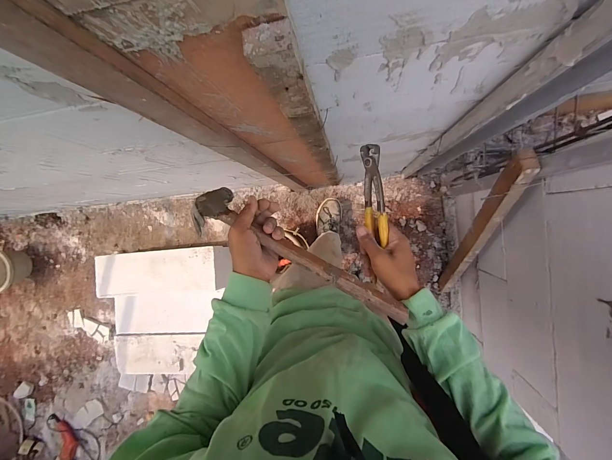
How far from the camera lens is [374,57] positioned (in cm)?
33.8

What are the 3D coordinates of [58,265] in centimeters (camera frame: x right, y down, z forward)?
(-135.2, 19.1, 160.6)

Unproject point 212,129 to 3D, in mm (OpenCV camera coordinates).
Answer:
(-145, -156, 455)

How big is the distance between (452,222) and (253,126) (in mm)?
1074

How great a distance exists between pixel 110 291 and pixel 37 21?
1455 millimetres

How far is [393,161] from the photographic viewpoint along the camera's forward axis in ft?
4.238

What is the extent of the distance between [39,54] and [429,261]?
1.382m

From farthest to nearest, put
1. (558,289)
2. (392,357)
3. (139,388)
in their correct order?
(139,388) > (558,289) > (392,357)

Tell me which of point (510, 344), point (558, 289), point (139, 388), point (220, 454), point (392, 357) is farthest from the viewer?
point (139, 388)

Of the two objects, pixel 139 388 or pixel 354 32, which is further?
pixel 139 388

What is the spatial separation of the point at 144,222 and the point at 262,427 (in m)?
1.549

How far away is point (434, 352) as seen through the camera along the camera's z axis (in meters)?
0.385

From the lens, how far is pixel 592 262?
1.805 feet

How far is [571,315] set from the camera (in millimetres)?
620

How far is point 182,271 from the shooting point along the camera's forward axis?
1.313 metres

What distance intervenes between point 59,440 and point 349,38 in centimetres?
239.8

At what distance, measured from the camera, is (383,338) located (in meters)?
0.522

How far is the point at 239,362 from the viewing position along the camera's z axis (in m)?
0.379

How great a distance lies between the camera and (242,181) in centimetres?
121.6

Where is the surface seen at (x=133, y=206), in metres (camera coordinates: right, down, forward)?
(-0.888, -0.123, 1.515)

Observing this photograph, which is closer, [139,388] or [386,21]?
[386,21]

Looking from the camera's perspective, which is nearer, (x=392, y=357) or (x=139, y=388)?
(x=392, y=357)

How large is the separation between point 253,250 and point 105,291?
52.04 inches
